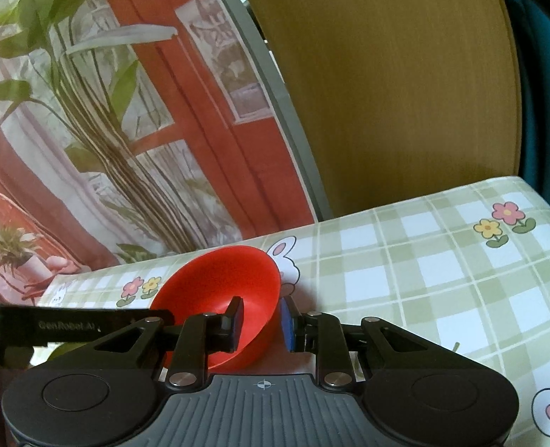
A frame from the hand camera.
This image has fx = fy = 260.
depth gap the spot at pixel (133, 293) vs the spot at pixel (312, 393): 0.264 m
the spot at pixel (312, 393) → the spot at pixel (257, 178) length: 0.270 m
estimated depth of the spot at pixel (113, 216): 0.374 m
